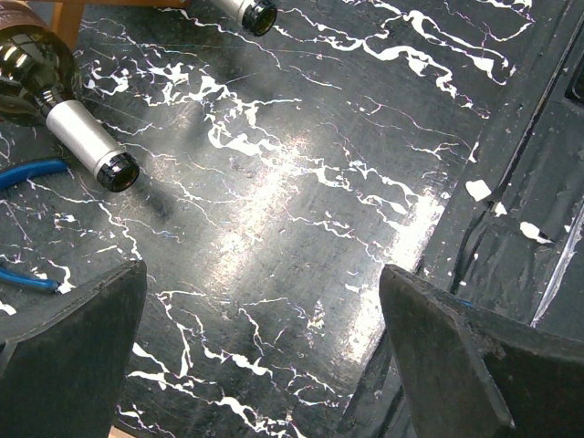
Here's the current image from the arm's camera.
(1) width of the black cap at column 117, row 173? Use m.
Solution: 0.027 metres
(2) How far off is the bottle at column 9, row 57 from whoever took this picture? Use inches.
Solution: 10.4 inches
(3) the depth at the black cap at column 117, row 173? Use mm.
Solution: 263 millimetres
